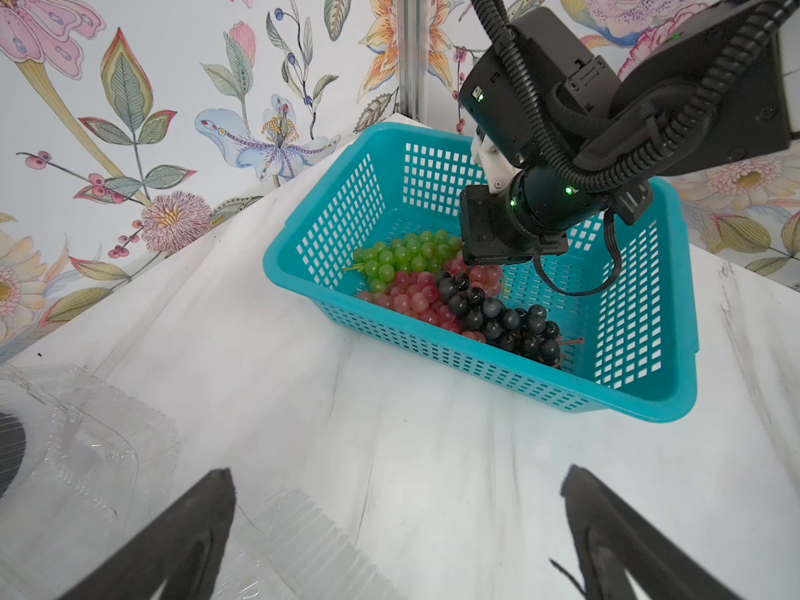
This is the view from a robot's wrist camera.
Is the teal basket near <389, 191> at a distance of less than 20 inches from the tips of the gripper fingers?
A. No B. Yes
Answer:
B
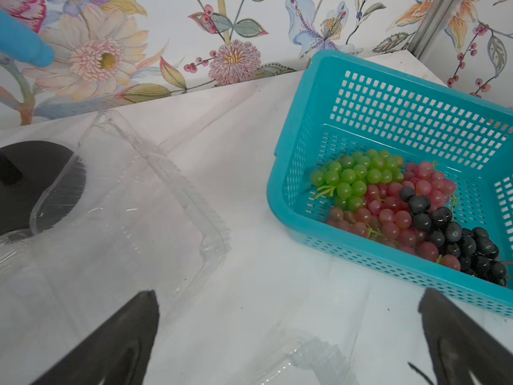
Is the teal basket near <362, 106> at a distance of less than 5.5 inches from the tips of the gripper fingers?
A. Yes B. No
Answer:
B
